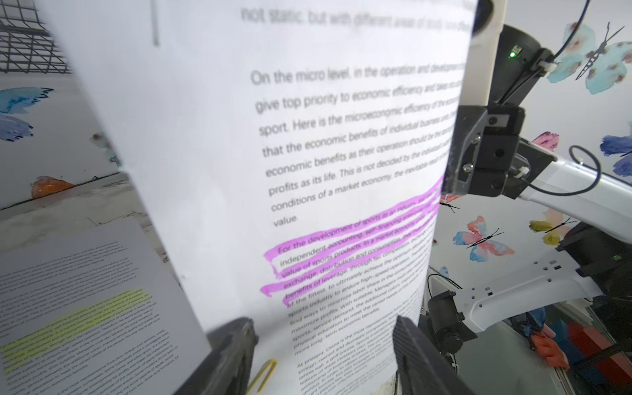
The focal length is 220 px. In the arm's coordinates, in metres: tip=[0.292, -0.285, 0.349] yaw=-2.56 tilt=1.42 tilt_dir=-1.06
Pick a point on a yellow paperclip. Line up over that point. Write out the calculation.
Yellow paperclip: at (262, 374)
Going straight down, the gripper lands at: (294, 355)
Gap right in the picture ≈ -0.012 m
Gap up in the picture ≈ -0.006 m
Picture right, in the arm's axes = (cos(yaw), sin(yaw)) = (cos(-2.56), sin(-2.56)) = (-0.836, -0.549)
Picture up, in the arm's axes = (-sin(yaw), cos(yaw)) = (0.549, -0.836)
Move = gap right × picture right + gap up × picture up = -0.012 × (-0.836, -0.549) + (-0.006) × (0.549, -0.836) = (0.007, 0.012) m
New position = tip + move = (0.292, -0.285) + (0.007, 0.012) = (0.299, -0.273) m
Distance to move = √(0.007² + 0.012²) = 0.014 m
Lined up already (within 0.02 m)? 0.014 < 0.02, so yes
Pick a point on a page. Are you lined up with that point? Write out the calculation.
Page: at (308, 137)
Going straight down, the gripper lands at: (294, 355)
Gap right in the picture ≈ -0.033 m, ignoring height (the point only appears right of the landing spot because of the viewpoint)
Gap up in the picture ≈ 0.019 m
Picture right, in the arm's axes = (cos(yaw), sin(yaw)) = (cos(-2.56), sin(-2.56)) = (-0.836, -0.549)
Picture up, in the arm's axes = (-sin(yaw), cos(yaw)) = (0.549, -0.836)
Move = gap right × picture right + gap up × picture up = -0.033 × (-0.836, -0.549) + 0.019 × (0.549, -0.836) = (0.038, 0.002) m
New position = tip + move = (0.292, -0.285) + (0.038, 0.002) = (0.330, -0.283) m
Distance to move = √(0.038² + 0.002²) = 0.038 m
Lined up (within 0.02 m)? 0.038 ≥ 0.02, so no
